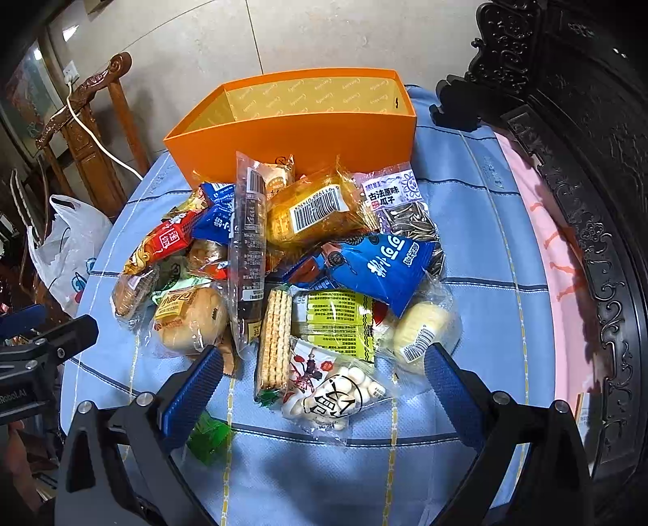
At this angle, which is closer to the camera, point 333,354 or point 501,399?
point 501,399

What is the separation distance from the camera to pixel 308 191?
199 millimetres

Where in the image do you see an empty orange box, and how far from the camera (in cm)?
(300,129), 24.4 cm

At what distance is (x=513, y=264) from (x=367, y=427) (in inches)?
9.96

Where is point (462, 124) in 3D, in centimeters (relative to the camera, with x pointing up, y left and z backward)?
(30.4, -27.5, -37.7)

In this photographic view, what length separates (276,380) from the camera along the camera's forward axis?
15.6 centimetres

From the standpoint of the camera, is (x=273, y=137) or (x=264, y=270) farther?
(x=273, y=137)

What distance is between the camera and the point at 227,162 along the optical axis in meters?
0.290

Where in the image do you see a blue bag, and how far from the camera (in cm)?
(381,263), 19.0 cm

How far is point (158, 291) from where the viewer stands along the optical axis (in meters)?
0.247

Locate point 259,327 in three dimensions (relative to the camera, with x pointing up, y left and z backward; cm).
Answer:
(-4.4, 5.5, -20.2)

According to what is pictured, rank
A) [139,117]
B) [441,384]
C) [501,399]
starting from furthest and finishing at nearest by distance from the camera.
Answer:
[139,117] → [441,384] → [501,399]

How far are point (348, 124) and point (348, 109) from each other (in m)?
0.221

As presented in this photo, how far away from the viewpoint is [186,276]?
0.262m

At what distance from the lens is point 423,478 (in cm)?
15.4

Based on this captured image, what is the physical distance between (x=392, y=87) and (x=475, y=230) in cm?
29.0

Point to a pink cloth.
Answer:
(559, 259)

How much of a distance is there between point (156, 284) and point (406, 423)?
0.299 m

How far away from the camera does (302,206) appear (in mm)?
201

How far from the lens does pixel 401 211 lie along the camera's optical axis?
0.801 feet

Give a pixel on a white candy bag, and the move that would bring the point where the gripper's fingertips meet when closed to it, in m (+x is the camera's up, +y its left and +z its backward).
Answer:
(336, 392), offset (-0.045, -0.007, -0.029)
